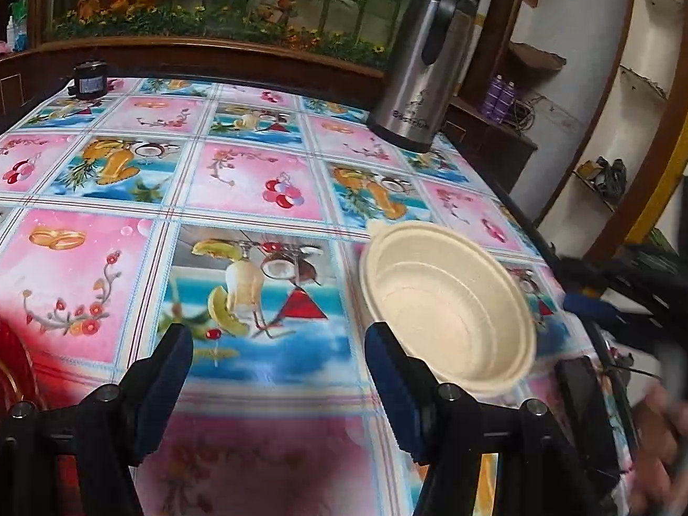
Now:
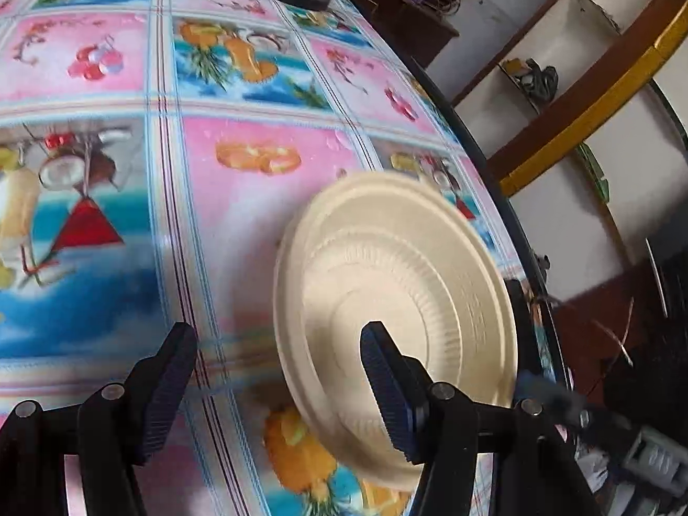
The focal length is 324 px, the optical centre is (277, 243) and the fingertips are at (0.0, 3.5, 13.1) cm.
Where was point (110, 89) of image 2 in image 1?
[300, 217]
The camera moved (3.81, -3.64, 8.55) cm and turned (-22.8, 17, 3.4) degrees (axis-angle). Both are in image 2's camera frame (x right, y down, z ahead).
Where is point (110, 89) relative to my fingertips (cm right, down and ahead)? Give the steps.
Match in image 1: (300, 217)
Lens distortion: too large to triangulate
Depth by eye ≈ 16.8 cm
Right of the camera ≈ -10.6 cm
Down from the camera ≈ -9.7 cm
Offset = (right, down, depth) - fingertips = (-10.6, -9.7, 16.8) - (0.0, 3.5, 13.1) = (-10.6, -13.2, 3.7) cm
If I closed now, would that point be between the fingertips? no
